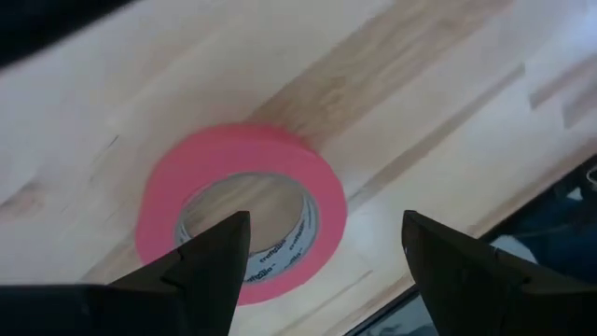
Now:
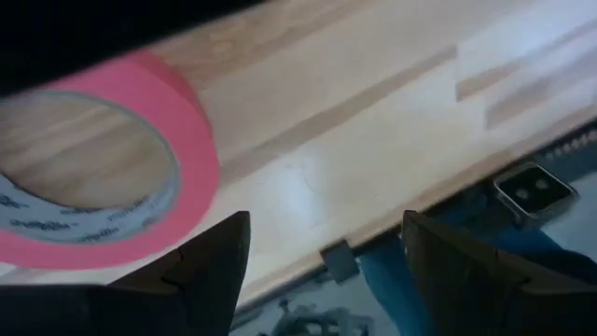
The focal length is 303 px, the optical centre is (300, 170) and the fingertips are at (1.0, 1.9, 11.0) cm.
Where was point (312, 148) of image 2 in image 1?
[395, 187]
